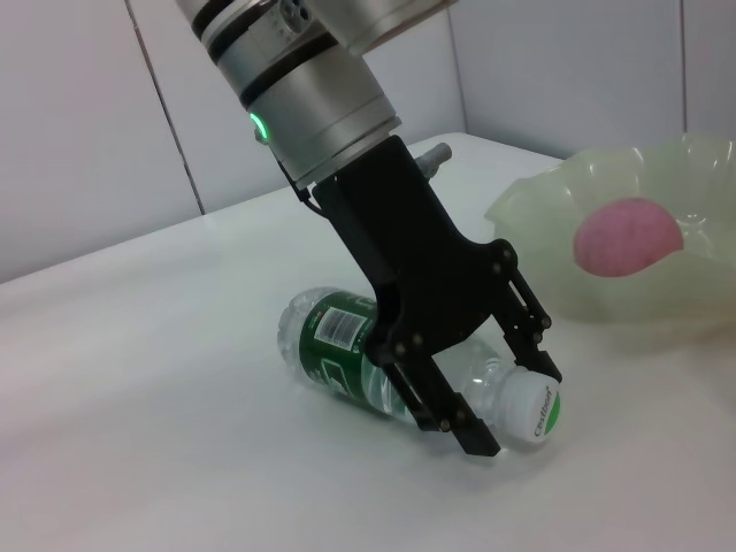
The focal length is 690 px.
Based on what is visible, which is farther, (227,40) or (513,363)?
(513,363)

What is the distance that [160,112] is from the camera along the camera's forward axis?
0.783m

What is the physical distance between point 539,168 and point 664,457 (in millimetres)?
439

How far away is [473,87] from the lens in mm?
888

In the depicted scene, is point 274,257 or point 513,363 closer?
point 513,363

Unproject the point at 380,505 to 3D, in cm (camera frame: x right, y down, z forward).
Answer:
(0.2, 11.1, 34.1)

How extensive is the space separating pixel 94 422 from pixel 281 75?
0.971 ft

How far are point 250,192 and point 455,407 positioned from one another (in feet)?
1.962

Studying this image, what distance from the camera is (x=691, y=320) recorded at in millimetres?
422

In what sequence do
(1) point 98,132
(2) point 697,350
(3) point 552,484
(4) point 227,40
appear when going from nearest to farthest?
(4) point 227,40 < (3) point 552,484 < (2) point 697,350 < (1) point 98,132

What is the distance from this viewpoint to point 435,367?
0.305 m

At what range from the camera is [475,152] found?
0.821m

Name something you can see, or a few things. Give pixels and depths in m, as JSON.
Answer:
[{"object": "pale green fruit plate", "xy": [690, 306], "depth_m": 0.407}, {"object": "pink peach", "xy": [626, 236], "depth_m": 0.425}, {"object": "white cap", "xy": [531, 409], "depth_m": 0.323}]

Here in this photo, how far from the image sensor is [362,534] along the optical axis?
0.328 m

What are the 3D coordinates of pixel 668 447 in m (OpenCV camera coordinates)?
(0.139, 0.081, 0.335)

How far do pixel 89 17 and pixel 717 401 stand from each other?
0.679 m

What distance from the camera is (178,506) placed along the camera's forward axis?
373 mm

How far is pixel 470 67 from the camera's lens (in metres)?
0.875
